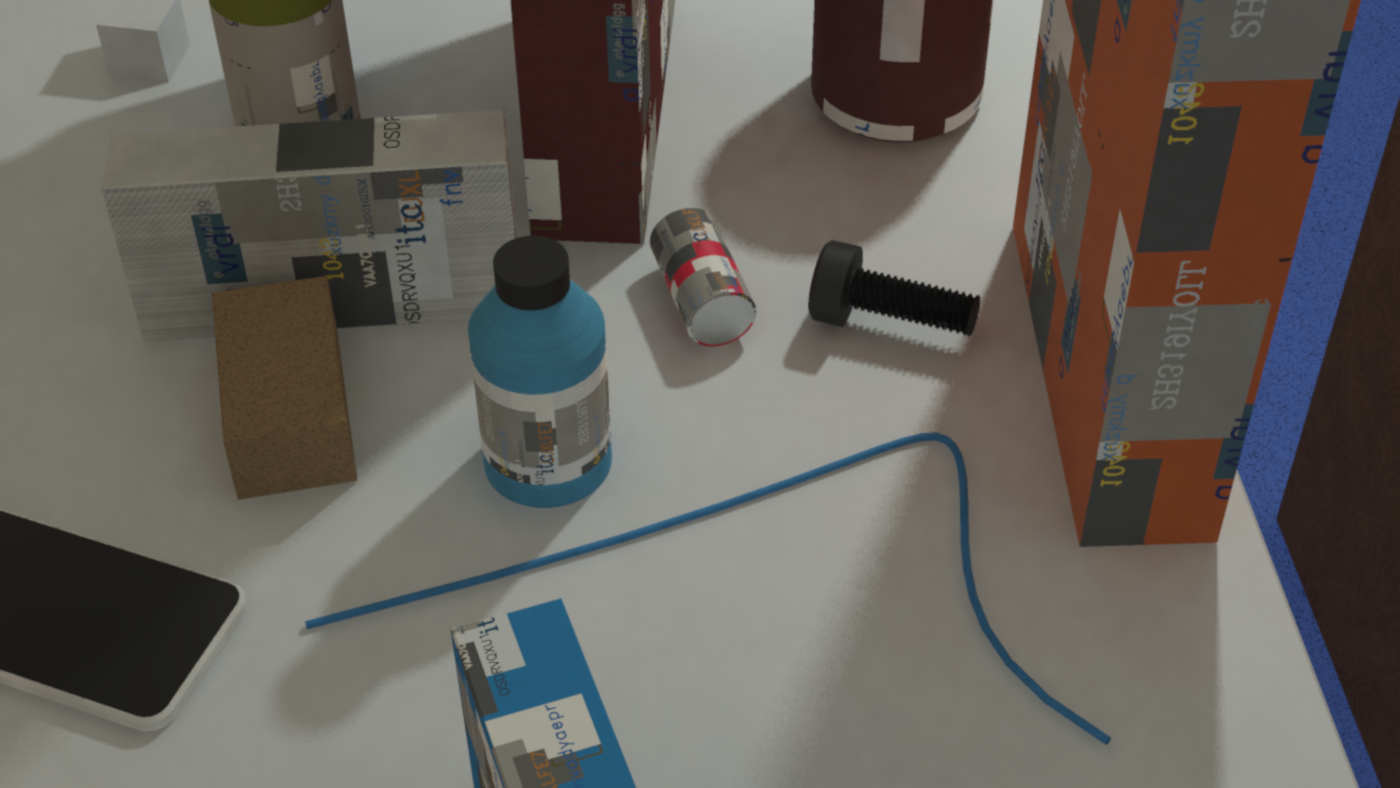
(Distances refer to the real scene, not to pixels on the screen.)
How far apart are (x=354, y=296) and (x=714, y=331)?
16.5 cm

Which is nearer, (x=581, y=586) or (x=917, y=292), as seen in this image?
(x=581, y=586)

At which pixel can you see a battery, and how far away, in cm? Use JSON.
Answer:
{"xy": [702, 277], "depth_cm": 95.3}

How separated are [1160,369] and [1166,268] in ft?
0.174

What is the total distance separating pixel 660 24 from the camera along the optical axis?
105.6 centimetres

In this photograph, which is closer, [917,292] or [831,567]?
[831,567]

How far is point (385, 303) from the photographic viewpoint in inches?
38.11

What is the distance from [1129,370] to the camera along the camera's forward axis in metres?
0.807

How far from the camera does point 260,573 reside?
876 millimetres

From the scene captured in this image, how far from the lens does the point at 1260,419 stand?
1758mm

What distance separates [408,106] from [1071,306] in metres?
0.387

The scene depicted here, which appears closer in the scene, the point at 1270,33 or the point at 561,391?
the point at 1270,33

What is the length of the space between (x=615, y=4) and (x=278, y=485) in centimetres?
25.3

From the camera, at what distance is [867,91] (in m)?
1.043

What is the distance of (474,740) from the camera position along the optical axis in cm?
66.7

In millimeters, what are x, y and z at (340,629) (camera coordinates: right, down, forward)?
(-146, 96, 856)

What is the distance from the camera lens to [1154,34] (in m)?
0.726

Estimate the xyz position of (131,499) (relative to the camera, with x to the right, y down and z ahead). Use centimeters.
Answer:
(-24.4, 4.5, 90.5)

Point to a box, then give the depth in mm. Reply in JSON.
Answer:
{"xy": [312, 216], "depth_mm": 927}
